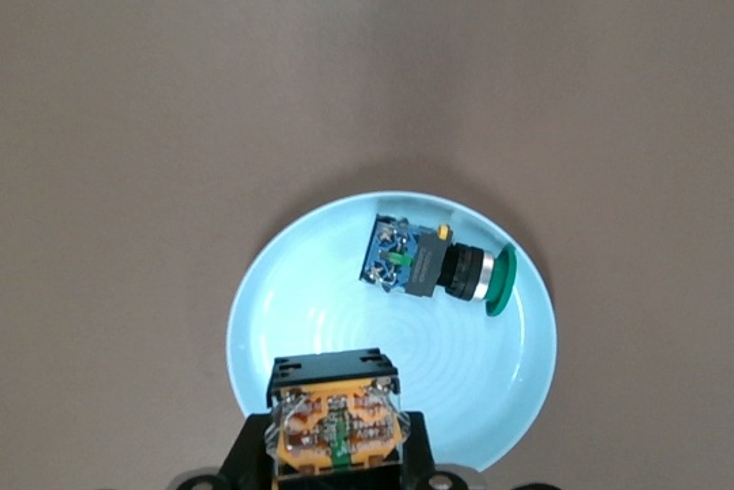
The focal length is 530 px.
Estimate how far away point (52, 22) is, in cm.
27.0
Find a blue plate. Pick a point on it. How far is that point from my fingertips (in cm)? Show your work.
Where the fingertips would meet: at (336, 442), depth ≈ 16.4 cm
Blue plate: at (475, 369), depth ≈ 31.2 cm
Forward = object depth - fingertip depth = 31.2 - 16.4 = 14.8 cm
Right of the fingertips ≈ 7.3 cm
Down from the fingertips ≈ 1.3 cm
Total distance = √(forward² + right² + down²) = √(14.8² + 7.3² + 1.3²) = 16.6 cm
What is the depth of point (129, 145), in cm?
28.5
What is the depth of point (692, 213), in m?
0.293
